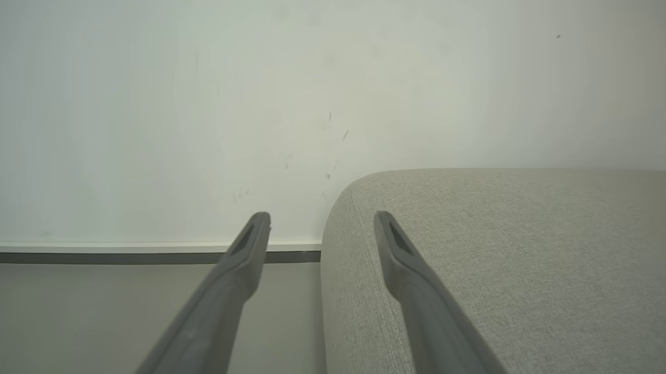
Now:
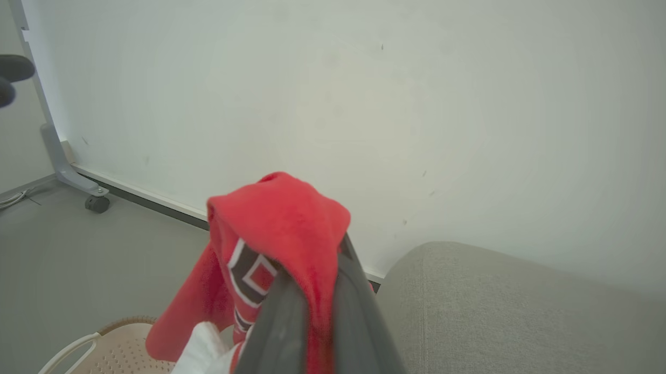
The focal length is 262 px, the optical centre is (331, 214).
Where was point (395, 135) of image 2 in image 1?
[284, 79]
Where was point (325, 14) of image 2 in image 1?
out of view
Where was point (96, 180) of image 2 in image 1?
out of view
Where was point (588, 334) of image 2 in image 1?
[526, 205]
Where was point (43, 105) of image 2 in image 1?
out of view
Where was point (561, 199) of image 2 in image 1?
[461, 104]
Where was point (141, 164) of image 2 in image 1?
out of view
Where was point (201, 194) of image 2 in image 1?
[81, 222]
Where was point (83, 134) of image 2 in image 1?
out of view
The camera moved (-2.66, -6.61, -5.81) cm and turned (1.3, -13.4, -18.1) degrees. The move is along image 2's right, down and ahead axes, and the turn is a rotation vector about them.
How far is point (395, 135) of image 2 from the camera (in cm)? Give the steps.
Same point in image 1: (284, 79)
Lens distortion: small
With the camera's turn undone = (284, 79) rotated by (-1.3, 13.4, 18.1) degrees = (388, 88)
Parallax in y = 88 - 135 = -47 px
Pixels from centre = 88 - 214 = -126 px
Depth = (focal length * move down - pixels from centre * move ahead) / parallax = (262 * (-6.61) - (-126) * (-5.81)) / (-47) = (-1731.82 - 732.06) / (-47) = -2463.88 / (-47) = 52.4 cm
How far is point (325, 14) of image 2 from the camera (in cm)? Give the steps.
Same point in image 1: out of view, so can't triangulate
Depth ~ 45.2 cm
